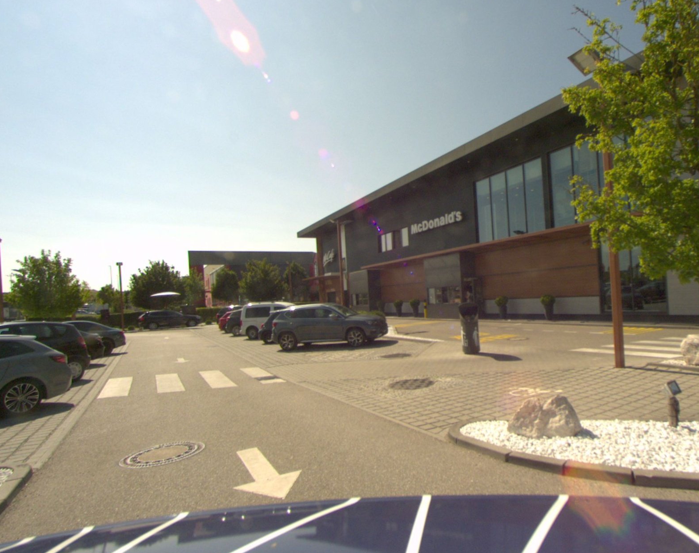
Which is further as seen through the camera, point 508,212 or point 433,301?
point 433,301

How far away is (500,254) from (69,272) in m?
23.8

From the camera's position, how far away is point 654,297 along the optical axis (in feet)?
10.5

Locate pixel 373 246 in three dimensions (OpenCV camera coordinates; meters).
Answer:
(2.31, -2.53, 34.57)

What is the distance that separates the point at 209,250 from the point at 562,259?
7490 cm

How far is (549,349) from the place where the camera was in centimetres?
1065

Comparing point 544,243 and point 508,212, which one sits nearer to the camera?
point 544,243

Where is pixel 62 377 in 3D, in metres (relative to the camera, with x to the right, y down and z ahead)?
(-5.17, 1.90, 8.68)

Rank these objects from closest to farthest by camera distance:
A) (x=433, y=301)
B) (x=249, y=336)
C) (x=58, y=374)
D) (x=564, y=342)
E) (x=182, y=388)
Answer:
(x=58, y=374) → (x=182, y=388) → (x=564, y=342) → (x=249, y=336) → (x=433, y=301)

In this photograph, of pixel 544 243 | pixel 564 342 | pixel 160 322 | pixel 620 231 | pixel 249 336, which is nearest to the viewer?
pixel 620 231

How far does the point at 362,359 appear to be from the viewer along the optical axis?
12307 mm

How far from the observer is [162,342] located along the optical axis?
25179 mm

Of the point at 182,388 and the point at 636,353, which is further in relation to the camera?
the point at 182,388

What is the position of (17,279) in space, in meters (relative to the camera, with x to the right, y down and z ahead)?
(-17.02, 0.26, 25.30)

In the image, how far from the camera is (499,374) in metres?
8.06

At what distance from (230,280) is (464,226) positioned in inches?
2325

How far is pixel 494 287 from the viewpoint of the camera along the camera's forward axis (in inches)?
833

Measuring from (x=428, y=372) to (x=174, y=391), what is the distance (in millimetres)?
5771

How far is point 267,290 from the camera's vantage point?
156 ft

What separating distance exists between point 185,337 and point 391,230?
15.8 metres

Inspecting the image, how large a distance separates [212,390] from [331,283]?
33923 mm

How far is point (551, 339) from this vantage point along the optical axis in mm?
12673

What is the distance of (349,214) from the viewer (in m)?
35.1
